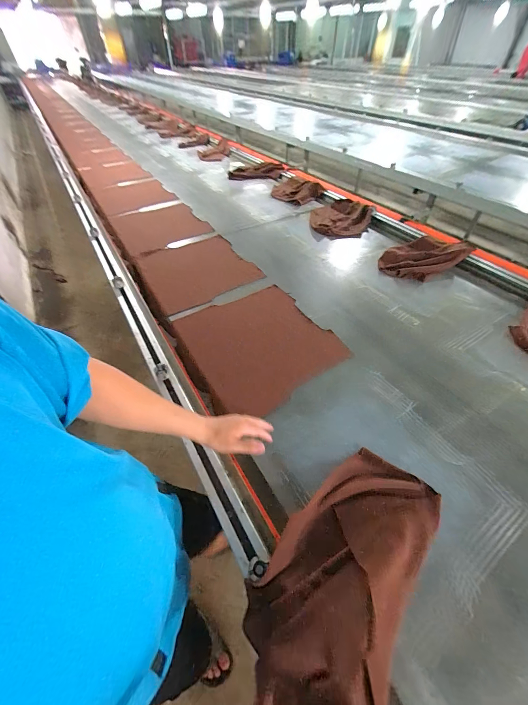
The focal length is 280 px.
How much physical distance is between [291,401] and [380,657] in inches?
18.99

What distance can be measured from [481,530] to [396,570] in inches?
8.38

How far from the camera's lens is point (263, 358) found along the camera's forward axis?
935 mm

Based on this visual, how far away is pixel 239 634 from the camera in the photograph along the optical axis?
40.78 inches

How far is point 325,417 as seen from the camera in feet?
2.392

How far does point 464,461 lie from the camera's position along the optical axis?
64.0 centimetres

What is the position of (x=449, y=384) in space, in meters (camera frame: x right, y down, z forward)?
(0.501, 0.087, 0.767)

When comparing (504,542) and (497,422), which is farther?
(497,422)

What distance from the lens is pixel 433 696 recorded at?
1.354 feet

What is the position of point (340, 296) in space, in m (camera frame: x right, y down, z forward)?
(0.292, -0.211, 1.081)

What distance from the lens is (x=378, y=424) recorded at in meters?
0.705

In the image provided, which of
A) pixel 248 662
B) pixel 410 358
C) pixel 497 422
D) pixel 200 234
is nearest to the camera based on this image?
pixel 497 422

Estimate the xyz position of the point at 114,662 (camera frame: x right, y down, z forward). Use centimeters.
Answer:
(-16.2, 33.4, 30.6)

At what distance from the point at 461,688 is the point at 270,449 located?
0.453 m

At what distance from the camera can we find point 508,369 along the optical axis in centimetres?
81.2

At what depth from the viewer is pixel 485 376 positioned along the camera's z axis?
2.600 feet

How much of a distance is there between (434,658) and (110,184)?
2.945 m

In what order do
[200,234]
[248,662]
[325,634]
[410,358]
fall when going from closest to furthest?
[325,634] → [410,358] → [248,662] → [200,234]

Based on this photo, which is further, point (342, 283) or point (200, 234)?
point (200, 234)

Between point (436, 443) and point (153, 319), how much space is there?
0.980 m

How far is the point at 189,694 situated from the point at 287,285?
152.0cm

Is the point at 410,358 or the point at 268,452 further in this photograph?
the point at 410,358

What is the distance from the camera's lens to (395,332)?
3.038ft
